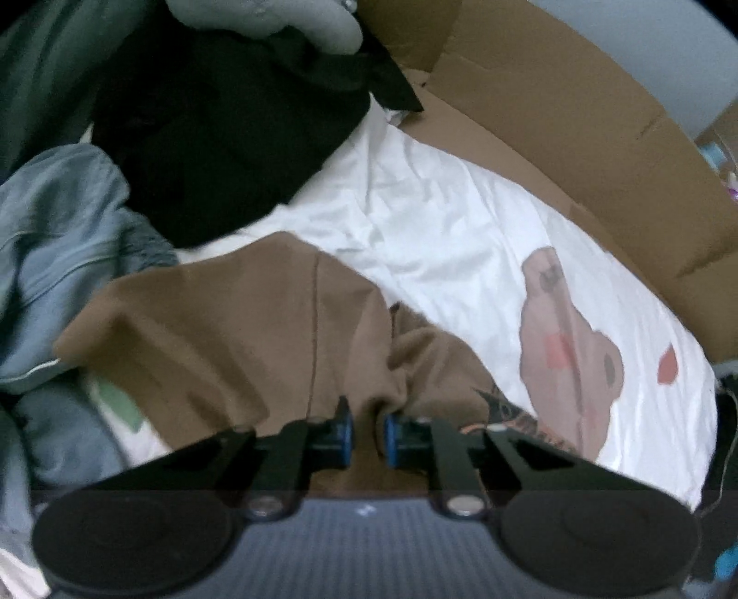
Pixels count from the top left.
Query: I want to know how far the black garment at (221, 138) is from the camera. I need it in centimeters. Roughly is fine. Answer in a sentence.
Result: In camera coordinates, the black garment at (221, 138) has a depth of 21 cm.
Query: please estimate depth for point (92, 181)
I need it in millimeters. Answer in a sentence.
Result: Relative to the camera, point (92, 181) sits at a depth of 178 mm.
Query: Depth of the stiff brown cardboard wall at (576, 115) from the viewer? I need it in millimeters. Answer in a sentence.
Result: The depth of the stiff brown cardboard wall at (576, 115) is 369 mm.
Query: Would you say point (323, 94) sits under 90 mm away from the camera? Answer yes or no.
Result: no
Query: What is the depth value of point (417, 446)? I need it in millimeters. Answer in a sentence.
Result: In this image, the depth of point (417, 446) is roughly 91 mm.
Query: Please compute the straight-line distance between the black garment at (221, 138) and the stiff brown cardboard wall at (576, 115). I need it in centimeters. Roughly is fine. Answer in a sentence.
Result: The black garment at (221, 138) and the stiff brown cardboard wall at (576, 115) are 46 cm apart.
